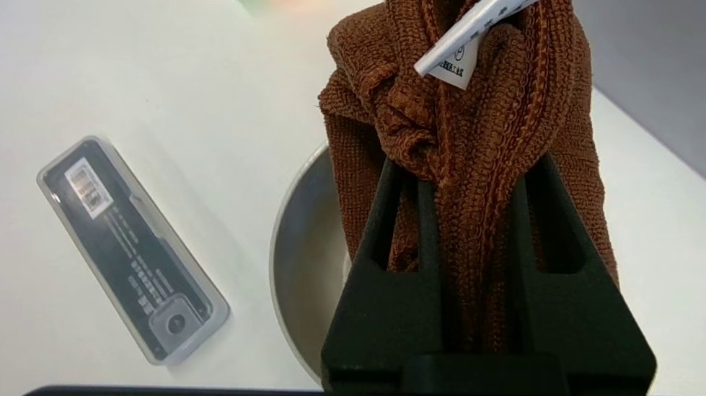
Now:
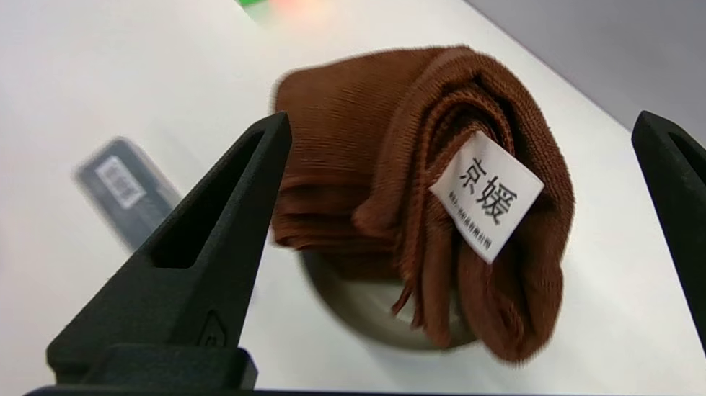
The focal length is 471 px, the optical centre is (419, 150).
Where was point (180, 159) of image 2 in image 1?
[157, 162]
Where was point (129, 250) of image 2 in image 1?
[96, 265]
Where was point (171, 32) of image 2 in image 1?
[156, 21]
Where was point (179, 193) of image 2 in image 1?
[152, 201]
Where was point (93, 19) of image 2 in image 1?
[73, 5]
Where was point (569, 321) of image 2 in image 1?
hidden
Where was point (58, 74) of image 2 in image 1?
[31, 65]
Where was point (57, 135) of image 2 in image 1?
[25, 132]
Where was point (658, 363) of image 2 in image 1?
out of view
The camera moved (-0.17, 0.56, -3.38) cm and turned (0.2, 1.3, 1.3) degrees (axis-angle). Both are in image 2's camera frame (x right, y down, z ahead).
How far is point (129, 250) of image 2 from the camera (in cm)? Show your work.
Same point in image 1: (96, 265)
Lens distortion: small
With the camera's turn undone = (96, 265) rotated by (-0.2, -1.3, -1.3) degrees = (83, 276)
Disparity in x = 83 - 129 = -46 px
Pixels from centre = 83 - 419 = -336 px
Depth = (focal length * move right - pixels from centre * move ahead) / disparity = (471 * (-0.17) - (-336) * (-3.38)) / (-46) = (-80.07 - 1135.68) / (-46) = -1215.75 / (-46) = 26.4 cm
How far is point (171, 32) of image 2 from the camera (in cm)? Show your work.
Same point in image 1: (156, 21)
Lens distortion: small
With the camera's turn undone = (156, 21) rotated by (-0.2, -1.3, -1.3) degrees = (139, 27)
Disparity in x = 139 - 171 = -32 px
Pixels from centre = 139 - 419 = -280 px
Depth = (focal length * move right - pixels from centre * move ahead) / disparity = (471 * (-0.17) - (-280) * (-3.38)) / (-32) = (-80.07 - 946.4) / (-32) = -1026.47 / (-32) = 32.1 cm
